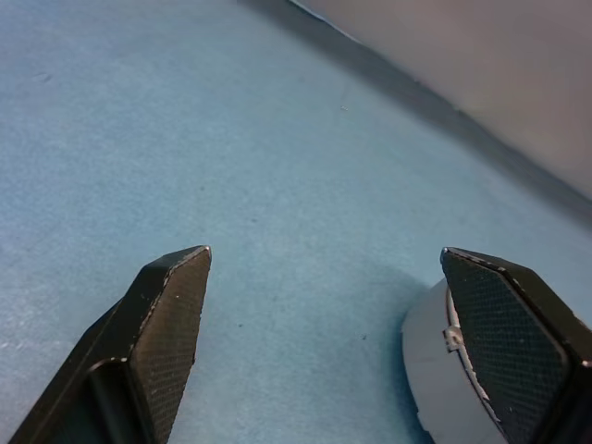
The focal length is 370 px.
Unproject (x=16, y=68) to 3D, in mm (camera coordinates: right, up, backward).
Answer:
(-122, 68, -160)

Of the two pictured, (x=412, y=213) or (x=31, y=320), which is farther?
(x=412, y=213)

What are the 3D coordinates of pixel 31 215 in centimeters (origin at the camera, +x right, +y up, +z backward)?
(-9.2, 0.3, -12.7)

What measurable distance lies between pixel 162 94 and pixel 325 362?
0.515 feet

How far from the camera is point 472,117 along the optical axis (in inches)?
17.78

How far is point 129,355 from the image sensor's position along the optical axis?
0.06 m

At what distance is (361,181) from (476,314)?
0.509 ft

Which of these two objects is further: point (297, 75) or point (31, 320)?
point (297, 75)

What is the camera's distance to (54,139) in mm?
148

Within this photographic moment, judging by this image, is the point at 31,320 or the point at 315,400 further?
the point at 315,400

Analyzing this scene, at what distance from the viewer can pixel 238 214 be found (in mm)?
171

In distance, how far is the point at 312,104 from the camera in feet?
0.89

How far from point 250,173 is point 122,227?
0.240ft

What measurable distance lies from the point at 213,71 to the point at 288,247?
5.28 inches

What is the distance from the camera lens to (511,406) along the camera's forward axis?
73mm

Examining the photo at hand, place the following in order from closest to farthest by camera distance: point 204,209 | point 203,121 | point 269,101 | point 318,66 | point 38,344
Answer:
point 38,344
point 204,209
point 203,121
point 269,101
point 318,66

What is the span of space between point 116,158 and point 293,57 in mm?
211

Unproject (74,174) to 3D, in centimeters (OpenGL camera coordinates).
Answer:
(-8.7, 1.9, -14.3)

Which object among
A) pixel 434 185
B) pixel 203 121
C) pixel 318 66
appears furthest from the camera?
pixel 318 66

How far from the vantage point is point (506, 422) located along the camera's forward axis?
73mm

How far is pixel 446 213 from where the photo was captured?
263 mm

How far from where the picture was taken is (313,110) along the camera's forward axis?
26.6 centimetres

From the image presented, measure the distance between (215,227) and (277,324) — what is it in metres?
0.05
